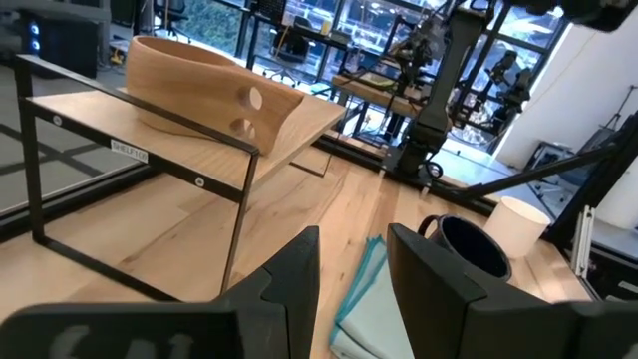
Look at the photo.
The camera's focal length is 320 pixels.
dist the board located at (119, 126) to the point at (349, 81) (feet):
6.1
the point at (459, 343) ↔ the point at (532, 49) distance (feet):
17.3
camera depth of the point at (349, 81) (feet):
6.6
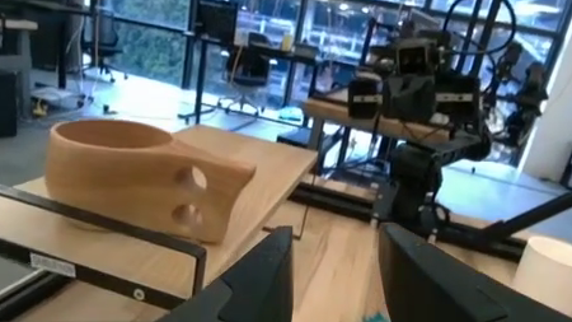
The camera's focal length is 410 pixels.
dist the point at (33, 242) to the white mug located at (553, 273) (feet):
2.0
the point at (304, 63) ↔ the point at (146, 117) distance (feet):
5.4
camera depth of the point at (29, 103) (feet):
11.3
